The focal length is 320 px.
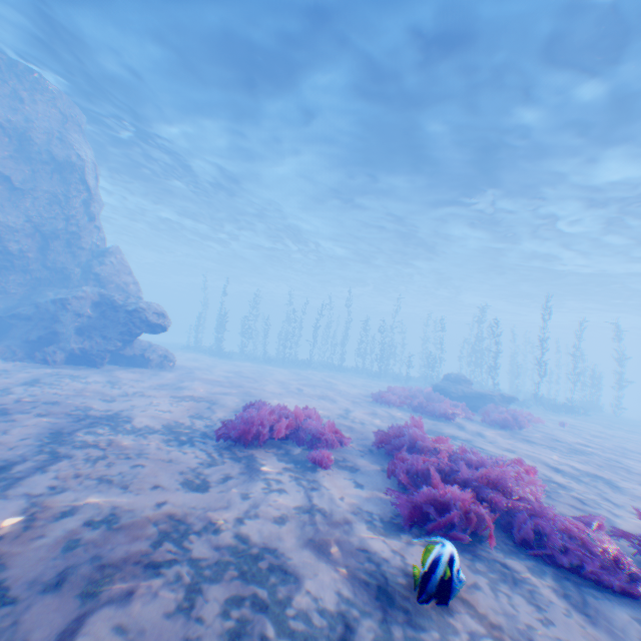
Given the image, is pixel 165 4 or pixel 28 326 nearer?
pixel 165 4

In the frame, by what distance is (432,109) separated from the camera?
13.6m

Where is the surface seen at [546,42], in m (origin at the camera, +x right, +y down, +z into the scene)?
(7.23, -8.90, 10.27)

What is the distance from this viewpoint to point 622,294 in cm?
3603

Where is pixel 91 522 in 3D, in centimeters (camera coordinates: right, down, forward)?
(-233, 206, 327)

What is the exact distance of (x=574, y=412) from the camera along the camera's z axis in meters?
22.3

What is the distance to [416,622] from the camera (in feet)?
8.35

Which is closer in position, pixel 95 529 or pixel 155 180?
pixel 95 529

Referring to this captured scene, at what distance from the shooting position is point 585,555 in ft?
11.6

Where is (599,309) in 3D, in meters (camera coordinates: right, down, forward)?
(38.73, -1.46, 44.50)

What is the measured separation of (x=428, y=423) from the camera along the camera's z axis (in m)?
11.1

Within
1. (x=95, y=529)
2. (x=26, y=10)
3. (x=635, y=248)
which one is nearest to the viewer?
(x=95, y=529)

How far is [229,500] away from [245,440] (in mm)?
1982

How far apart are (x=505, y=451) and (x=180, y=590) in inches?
343

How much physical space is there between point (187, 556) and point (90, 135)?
80.8 feet

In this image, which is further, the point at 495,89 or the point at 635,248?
the point at 635,248

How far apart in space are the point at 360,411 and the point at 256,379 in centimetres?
681

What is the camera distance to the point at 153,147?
19672mm

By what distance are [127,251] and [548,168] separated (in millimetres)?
54495

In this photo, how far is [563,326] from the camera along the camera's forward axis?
6116 centimetres

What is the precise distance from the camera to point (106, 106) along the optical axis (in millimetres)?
16469

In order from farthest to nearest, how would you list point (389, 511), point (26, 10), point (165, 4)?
1. point (26, 10)
2. point (165, 4)
3. point (389, 511)

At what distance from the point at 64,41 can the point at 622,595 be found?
21.6 meters
